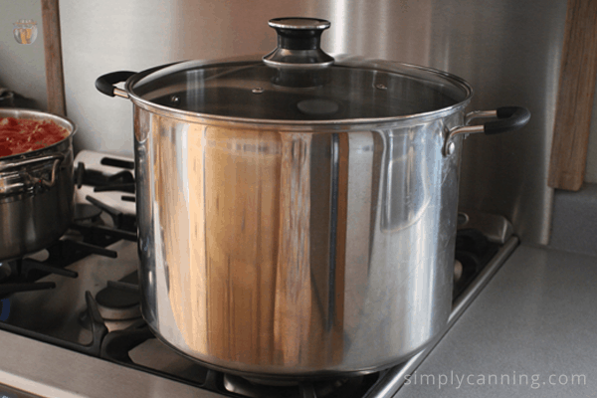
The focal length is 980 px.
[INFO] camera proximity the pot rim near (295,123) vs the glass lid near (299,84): The pot rim.
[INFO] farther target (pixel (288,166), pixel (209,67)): Pixel (209,67).
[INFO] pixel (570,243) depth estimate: 1262 mm.
